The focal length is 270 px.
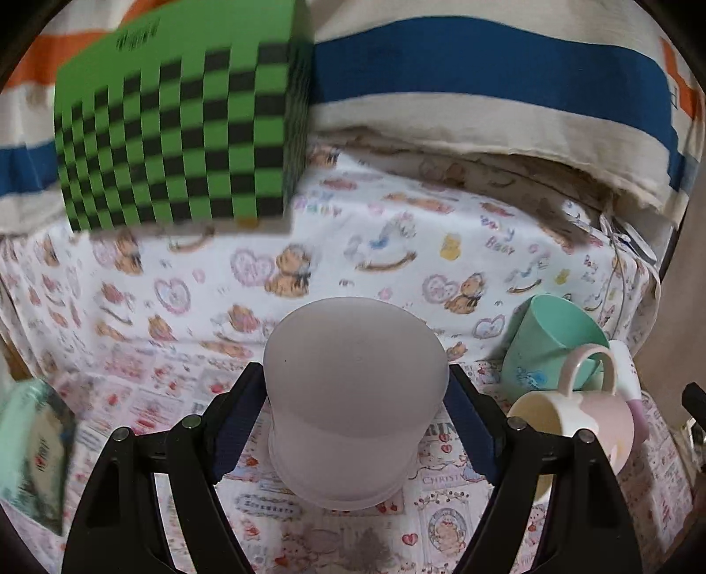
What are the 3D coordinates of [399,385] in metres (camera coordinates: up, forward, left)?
(-0.035, 0.099, -0.018)

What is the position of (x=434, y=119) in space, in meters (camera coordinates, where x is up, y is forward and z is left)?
(0.126, 0.159, -0.060)

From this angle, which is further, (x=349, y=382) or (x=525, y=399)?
(x=525, y=399)

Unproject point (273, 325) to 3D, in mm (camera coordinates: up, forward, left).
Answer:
(-22, 188, 56)

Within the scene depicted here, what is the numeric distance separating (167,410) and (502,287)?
0.293 metres

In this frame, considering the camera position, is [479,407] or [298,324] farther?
[298,324]

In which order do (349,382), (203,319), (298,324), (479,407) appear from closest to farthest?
(479,407)
(349,382)
(298,324)
(203,319)

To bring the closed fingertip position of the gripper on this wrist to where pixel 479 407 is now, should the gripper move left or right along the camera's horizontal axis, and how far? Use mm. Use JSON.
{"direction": "right", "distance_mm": 43}

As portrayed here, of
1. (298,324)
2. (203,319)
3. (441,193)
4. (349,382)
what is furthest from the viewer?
(441,193)

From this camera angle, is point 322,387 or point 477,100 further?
point 477,100

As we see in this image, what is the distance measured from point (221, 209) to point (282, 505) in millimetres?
181

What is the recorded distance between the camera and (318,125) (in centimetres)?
20.5

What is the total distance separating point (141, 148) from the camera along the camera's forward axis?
0.313 feet

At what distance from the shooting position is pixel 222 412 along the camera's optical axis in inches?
2.95

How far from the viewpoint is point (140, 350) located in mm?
209

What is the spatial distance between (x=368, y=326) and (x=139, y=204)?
0.147 metres

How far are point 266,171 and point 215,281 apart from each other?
0.290ft

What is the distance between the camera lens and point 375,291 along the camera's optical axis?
0.187m

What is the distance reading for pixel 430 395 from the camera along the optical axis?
9.6cm

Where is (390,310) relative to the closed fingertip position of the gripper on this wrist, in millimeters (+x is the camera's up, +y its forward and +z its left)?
(27, 5, -20)

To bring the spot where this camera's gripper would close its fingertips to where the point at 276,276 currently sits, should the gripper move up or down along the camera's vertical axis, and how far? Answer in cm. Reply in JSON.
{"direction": "up", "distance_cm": 4.7}

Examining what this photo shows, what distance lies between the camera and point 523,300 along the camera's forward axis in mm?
207

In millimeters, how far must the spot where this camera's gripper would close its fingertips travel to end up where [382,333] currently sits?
25

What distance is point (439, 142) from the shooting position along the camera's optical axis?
17.3 centimetres

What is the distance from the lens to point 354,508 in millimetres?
130

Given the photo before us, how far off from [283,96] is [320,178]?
107 millimetres

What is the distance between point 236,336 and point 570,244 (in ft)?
0.947
